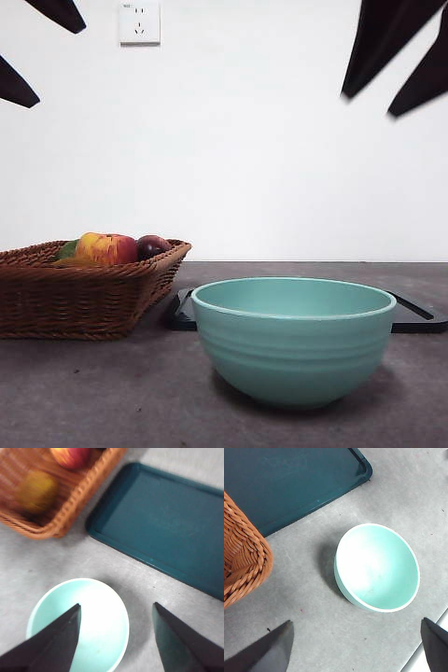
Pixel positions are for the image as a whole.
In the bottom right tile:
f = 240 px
the bowl at (377, 567) offset from gripper (L/R) - right by 2.9 centimetres
forward reach from the fingertips to the plate at (273, 475) - 26.9 centimetres
the plate at (273, 475) horizontal side vs hand - left
Up or down in image to aim the jaws at the plate at (273, 475) - up
